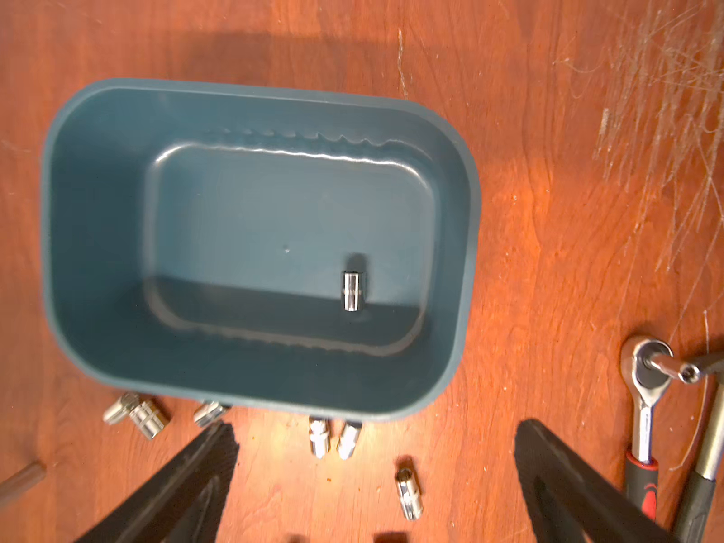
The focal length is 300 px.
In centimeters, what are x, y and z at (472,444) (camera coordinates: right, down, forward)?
(8.7, 12.7, 23.7)

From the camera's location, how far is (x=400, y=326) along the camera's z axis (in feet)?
0.753

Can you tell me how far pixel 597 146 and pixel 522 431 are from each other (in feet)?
0.685

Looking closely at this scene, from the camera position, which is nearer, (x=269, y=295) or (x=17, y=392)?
(x=269, y=295)

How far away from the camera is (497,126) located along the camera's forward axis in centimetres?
21.1

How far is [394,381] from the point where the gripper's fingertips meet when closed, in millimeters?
101

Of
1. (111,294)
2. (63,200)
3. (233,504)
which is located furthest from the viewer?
(233,504)

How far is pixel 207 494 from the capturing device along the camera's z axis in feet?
0.279

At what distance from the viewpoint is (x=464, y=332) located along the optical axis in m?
0.162

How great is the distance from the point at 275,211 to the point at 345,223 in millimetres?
53

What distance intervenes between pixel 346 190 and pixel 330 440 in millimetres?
185

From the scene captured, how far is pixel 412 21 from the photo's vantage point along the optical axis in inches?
8.28

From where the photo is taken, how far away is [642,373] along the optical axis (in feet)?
0.664

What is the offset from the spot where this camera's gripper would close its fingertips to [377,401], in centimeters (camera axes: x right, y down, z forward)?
(0.3, 2.1, 8.4)

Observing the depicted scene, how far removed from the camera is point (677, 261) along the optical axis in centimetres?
20.6

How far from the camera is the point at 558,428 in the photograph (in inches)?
8.94

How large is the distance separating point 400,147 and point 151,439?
298 mm

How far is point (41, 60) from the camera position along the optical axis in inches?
9.50

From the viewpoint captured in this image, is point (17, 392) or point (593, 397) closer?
point (593, 397)

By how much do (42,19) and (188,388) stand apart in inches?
11.03

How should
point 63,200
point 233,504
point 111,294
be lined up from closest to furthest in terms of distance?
point 63,200 < point 111,294 < point 233,504

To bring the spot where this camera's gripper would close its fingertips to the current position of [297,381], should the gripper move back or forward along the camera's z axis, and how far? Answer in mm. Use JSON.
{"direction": "forward", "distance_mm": 100}

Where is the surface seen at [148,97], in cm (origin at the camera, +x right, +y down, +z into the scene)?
(-12.7, -9.7, 18.8)

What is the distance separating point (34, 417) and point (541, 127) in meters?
0.463

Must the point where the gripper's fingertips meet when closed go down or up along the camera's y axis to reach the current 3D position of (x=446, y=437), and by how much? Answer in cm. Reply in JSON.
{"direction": "down", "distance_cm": 7.3}

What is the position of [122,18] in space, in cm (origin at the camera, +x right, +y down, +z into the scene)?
(-17.5, -17.3, 23.2)

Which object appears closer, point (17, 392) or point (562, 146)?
point (562, 146)
